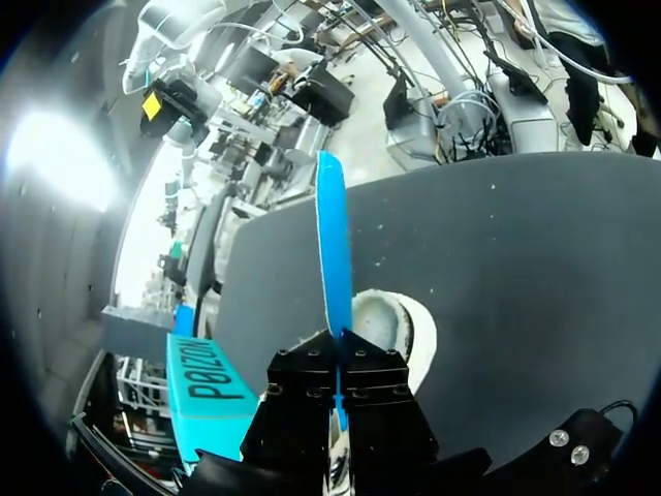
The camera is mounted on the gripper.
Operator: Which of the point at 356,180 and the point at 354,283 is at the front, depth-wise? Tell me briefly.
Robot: Going with the point at 354,283.
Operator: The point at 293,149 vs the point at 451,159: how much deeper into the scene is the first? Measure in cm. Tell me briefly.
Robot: 88.1 cm.
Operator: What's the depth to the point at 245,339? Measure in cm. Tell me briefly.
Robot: 40.4 cm, roughly.
